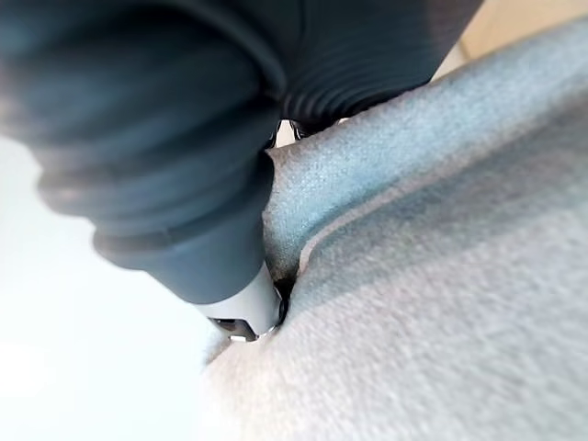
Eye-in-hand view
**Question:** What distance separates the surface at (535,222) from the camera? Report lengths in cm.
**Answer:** 6.9 cm

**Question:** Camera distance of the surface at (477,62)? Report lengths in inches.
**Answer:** 3.7 in

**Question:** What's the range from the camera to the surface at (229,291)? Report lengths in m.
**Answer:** 0.079 m

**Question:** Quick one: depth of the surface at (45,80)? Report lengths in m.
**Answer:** 0.038 m

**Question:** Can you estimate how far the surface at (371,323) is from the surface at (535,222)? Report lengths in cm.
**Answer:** 5.0 cm

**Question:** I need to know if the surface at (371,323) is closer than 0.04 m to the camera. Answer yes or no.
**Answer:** no

